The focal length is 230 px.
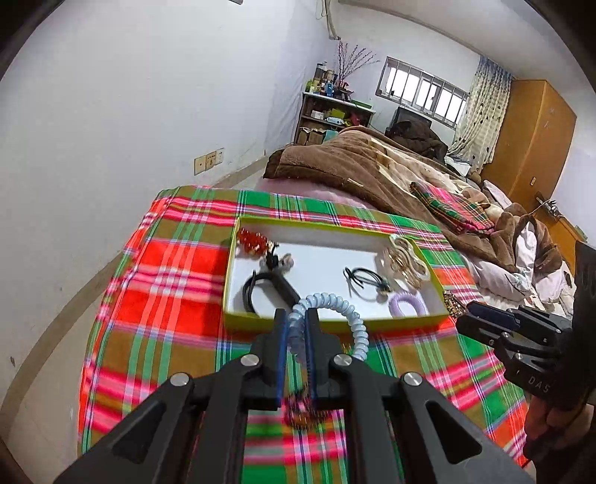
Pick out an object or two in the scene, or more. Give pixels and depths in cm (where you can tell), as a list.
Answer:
- pale blue spiral hair tie (350, 317)
- black headband (285, 289): 23.8 cm
- black hair tie (365, 279)
- purple spiral tie (406, 303)

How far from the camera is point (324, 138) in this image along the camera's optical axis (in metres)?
2.092

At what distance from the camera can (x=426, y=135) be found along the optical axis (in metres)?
1.832

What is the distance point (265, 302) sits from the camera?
239 mm

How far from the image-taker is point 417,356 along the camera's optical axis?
220 mm

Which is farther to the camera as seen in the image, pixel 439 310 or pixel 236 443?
pixel 439 310

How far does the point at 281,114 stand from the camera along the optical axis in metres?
1.662

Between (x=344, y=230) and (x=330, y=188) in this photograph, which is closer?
(x=344, y=230)

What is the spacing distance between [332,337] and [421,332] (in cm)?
21.9

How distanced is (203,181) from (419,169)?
3.798ft

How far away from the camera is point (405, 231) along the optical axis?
42.4 cm

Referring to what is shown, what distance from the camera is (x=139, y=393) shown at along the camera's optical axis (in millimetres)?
136

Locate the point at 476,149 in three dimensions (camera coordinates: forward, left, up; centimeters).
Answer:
(177.8, -208.1, 121.8)

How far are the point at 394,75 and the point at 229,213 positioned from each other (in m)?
2.697

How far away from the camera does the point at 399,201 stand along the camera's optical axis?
635 millimetres

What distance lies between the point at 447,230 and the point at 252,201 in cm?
56.5

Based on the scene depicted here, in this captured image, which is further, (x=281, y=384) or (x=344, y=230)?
(x=344, y=230)

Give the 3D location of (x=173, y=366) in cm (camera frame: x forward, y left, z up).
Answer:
(16.5, 10.6, -9.7)
